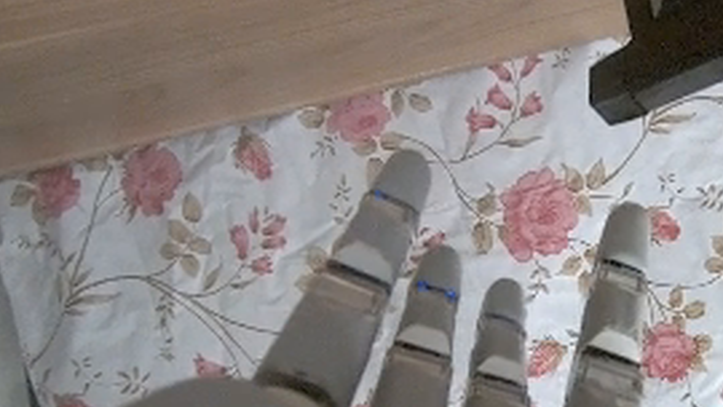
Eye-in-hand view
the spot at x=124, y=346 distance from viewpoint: 656 millimetres.
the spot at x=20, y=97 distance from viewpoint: 574 millimetres.
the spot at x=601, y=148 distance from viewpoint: 569 millimetres.
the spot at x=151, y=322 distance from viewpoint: 655 millimetres.
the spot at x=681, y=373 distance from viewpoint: 510 millimetres.
